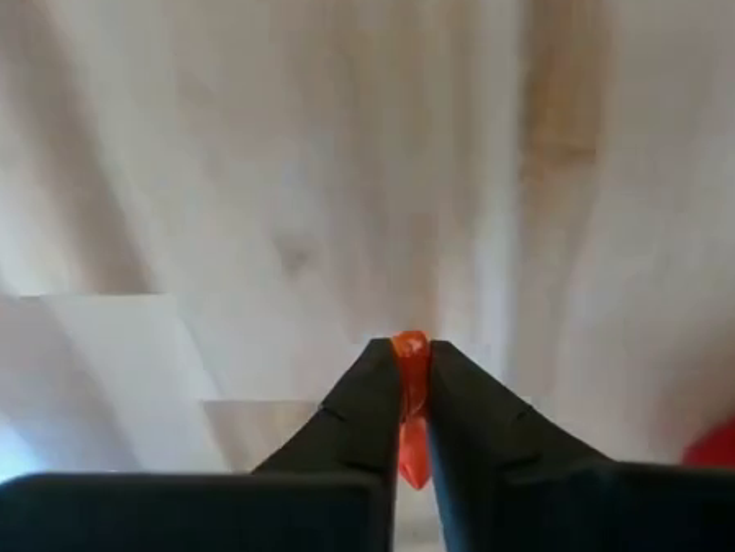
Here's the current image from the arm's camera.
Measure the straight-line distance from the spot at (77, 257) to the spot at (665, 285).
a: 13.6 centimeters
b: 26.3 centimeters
a
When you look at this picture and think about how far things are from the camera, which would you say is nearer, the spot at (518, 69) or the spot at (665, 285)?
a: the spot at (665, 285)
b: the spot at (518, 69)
b
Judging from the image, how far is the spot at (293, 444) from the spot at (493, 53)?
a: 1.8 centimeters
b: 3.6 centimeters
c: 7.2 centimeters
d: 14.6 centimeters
c
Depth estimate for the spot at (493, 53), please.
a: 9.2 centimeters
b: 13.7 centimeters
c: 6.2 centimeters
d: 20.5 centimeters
a
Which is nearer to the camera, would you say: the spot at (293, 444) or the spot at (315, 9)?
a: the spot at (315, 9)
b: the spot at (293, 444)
b
